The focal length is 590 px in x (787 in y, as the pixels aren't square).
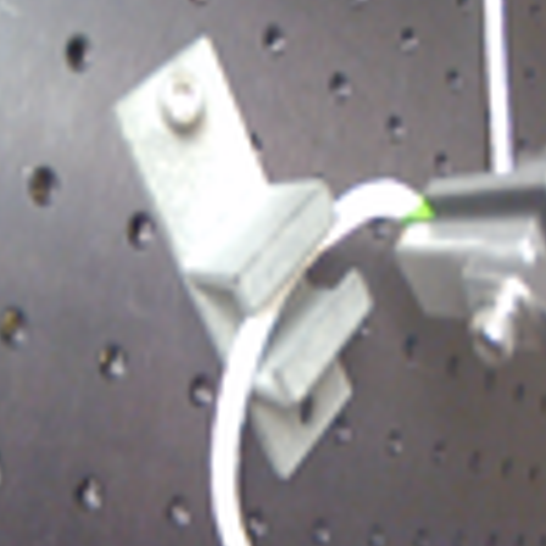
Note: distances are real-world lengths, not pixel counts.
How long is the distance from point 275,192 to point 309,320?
2.6 cm

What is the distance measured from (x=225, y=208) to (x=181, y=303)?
0.021 m

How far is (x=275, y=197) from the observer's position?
0.142m

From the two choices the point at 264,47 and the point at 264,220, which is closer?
the point at 264,220

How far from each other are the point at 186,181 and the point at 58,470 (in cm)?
6.1

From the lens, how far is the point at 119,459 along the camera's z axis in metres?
0.137

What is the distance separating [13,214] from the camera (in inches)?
4.76

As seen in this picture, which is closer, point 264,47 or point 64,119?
point 64,119

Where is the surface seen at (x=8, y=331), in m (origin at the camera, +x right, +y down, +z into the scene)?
(-0.062, 0.011, 0.127)

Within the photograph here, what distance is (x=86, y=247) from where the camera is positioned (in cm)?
13.1

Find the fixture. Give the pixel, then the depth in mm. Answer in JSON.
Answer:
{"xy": [231, 203], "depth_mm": 148}

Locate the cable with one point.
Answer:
(231, 415)

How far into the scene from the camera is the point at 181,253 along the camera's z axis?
0.463ft

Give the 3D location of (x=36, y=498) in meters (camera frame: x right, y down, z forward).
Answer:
(-0.055, 0.039, 0.125)

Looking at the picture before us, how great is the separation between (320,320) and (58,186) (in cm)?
6.4

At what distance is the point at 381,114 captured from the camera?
180 millimetres

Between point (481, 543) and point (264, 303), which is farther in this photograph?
point (481, 543)

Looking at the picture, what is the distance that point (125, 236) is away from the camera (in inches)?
5.36

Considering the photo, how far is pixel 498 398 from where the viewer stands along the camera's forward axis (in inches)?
8.78
